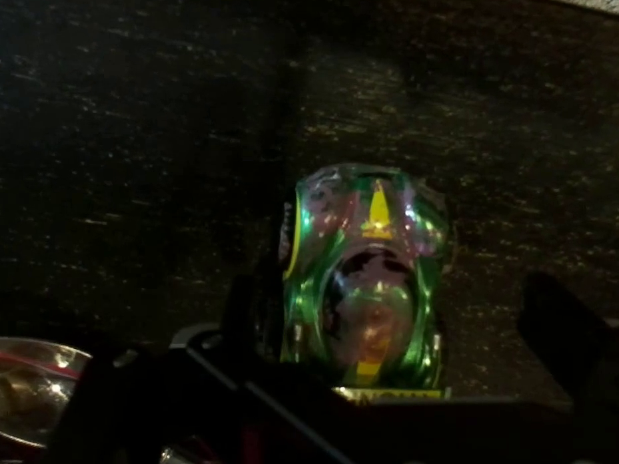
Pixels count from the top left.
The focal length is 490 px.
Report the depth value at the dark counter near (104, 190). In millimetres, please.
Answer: It's roughly 179 mm from the lens.
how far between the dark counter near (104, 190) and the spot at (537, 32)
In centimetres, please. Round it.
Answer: It's about 17 cm.
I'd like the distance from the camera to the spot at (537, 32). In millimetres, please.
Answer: Estimated at 182 mm.
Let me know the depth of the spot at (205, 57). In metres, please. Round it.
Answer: About 0.17 m.
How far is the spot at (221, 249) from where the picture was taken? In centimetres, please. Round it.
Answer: About 19 cm from the camera.
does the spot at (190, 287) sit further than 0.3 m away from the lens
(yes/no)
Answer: No.
